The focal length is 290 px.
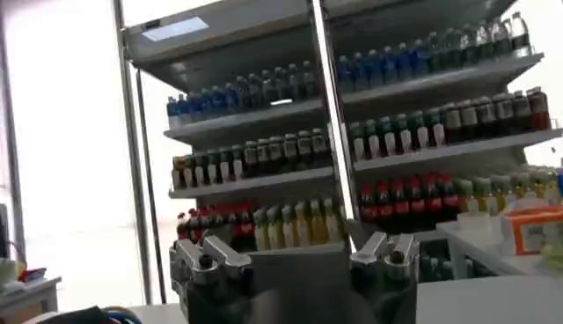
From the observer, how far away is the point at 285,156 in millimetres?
1488

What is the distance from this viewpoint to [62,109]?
2486mm

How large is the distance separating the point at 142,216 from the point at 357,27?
6.591 feet

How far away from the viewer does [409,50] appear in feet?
4.675

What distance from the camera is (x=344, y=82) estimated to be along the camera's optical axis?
4.721 feet

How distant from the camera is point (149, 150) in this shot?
7.478 ft

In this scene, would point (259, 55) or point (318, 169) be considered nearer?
point (318, 169)

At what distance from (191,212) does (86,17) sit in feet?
6.827

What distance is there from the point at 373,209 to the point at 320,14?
0.912 m

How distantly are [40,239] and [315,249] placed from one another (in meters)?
2.555

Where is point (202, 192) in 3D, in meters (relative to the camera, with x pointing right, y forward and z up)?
(-0.435, 1.546, -0.130)

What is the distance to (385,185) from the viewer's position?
1.395 m

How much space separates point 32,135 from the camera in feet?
8.347

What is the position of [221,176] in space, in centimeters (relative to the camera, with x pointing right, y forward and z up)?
(-33.9, 155.8, -4.7)

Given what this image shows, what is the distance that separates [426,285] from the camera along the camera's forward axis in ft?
1.967

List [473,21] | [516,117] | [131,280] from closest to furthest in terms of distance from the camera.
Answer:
[516,117]
[473,21]
[131,280]

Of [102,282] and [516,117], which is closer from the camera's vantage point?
[516,117]

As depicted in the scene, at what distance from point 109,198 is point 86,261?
57.1 cm

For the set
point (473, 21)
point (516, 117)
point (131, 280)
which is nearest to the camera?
point (516, 117)

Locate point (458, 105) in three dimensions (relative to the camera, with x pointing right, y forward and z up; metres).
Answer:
(0.802, 1.333, 0.287)

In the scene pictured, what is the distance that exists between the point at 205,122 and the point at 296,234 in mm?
754

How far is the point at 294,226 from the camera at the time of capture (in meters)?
1.419
